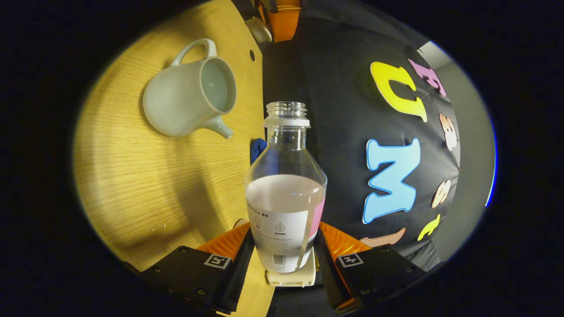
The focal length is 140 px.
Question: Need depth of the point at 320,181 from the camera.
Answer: The camera is separated from the point at 320,181 by 0.084 m.

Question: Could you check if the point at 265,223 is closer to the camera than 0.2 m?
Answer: yes

